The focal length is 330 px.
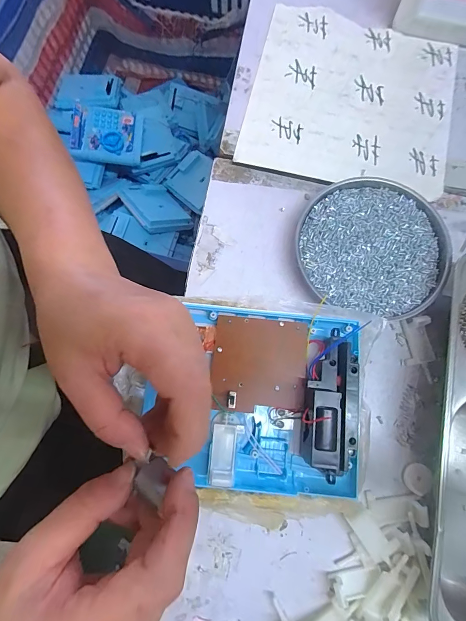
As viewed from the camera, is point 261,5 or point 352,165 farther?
point 261,5

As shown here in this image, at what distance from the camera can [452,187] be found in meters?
0.33

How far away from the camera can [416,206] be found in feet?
1.01

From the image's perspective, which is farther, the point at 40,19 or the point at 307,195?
the point at 40,19

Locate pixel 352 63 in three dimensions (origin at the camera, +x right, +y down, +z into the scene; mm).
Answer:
(133, -276, 367)

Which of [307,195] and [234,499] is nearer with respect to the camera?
[234,499]

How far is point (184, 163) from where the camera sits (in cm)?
85.3

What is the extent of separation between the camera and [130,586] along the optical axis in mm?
130

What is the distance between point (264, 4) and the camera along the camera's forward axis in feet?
1.32

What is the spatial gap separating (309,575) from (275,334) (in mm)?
193

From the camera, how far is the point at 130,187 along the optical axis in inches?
31.95

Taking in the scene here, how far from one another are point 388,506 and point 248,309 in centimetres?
19.9

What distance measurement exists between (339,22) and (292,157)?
195mm

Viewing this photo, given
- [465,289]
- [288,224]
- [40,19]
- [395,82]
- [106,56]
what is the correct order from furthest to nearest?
[106,56] > [40,19] > [395,82] > [288,224] > [465,289]

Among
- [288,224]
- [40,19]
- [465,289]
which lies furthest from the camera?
[40,19]

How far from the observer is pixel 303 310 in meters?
0.27

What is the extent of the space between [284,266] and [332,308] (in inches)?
2.76

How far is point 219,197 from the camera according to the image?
0.34m

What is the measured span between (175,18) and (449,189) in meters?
0.90

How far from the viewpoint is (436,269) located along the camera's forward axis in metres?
0.30

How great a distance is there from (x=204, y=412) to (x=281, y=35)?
0.42 metres

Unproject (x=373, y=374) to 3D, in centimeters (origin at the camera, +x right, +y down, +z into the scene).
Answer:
(12.7, 5.8, 29.7)

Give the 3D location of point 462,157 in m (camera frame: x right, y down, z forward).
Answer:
(0.235, -0.156, 0.337)
